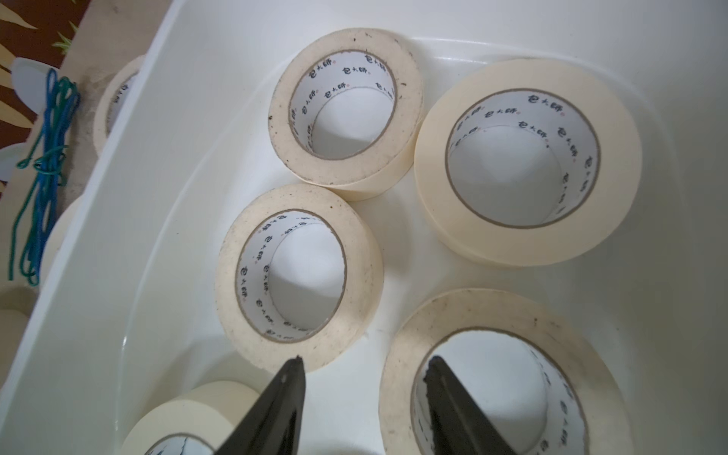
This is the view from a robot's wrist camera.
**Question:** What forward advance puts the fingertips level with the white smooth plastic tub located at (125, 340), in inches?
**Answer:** 2.4 in ahead.

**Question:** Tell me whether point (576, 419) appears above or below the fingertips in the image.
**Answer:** In the image, point (576, 419) is below the fingertips.

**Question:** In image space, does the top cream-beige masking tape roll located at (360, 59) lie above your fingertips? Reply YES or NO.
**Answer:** YES.

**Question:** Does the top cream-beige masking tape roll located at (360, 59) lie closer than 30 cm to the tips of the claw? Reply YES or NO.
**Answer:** YES.

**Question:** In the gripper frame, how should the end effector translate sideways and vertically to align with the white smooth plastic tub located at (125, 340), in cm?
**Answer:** It's 16.3 cm left and 5.5 cm down.

